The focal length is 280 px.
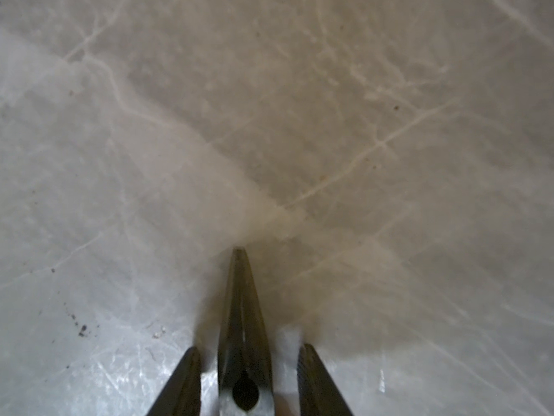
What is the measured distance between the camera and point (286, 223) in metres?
0.090

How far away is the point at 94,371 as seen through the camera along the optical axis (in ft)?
0.303

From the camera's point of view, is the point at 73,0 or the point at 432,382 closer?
the point at 73,0

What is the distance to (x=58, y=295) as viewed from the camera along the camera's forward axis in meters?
0.085

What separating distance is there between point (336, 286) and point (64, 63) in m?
0.104

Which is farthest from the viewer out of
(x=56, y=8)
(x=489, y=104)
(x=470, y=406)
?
(x=470, y=406)

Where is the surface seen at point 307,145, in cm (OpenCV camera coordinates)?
(0.9, -1.8, 8.6)

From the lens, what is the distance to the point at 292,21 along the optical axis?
3.11 inches

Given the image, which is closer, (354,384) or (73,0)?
(73,0)

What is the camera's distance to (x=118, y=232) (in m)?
0.084

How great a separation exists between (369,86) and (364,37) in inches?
0.49

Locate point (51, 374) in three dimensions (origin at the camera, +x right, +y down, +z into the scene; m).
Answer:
(-0.079, 0.054, 0.091)

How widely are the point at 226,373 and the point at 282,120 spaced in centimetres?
6.7

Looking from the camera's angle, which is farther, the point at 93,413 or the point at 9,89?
the point at 93,413

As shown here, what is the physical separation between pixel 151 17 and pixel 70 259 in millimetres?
73

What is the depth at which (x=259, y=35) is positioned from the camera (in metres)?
0.078

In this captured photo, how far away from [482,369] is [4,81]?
17.5 cm

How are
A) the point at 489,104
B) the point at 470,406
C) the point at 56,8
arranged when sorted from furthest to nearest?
the point at 470,406 → the point at 489,104 → the point at 56,8

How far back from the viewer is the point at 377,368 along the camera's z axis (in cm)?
10.3

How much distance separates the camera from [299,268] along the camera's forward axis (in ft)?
0.304

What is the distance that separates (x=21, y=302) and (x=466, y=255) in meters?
0.146

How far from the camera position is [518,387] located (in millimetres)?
111

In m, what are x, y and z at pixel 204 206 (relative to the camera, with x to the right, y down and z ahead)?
(-0.023, -0.001, 0.086)
